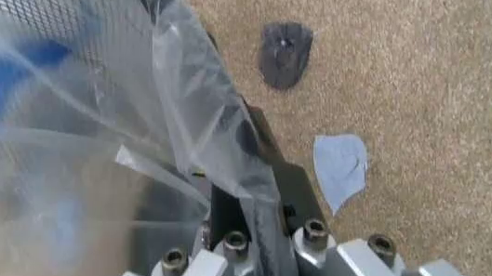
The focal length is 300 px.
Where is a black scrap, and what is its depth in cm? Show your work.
Position in the image: (284, 54)
Edge pixels: (260, 52), (308, 59)
Apparent span = √((308 - 260)² + (59 - 52)²) = 49 px
Actual span ≈ 5.3 cm
Distance from the camera = focal length · actual span / apparent span = 300 · 5.3 / 49 = 32.4 cm
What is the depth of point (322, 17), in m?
0.321
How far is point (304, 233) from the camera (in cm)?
8.9
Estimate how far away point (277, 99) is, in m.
0.328
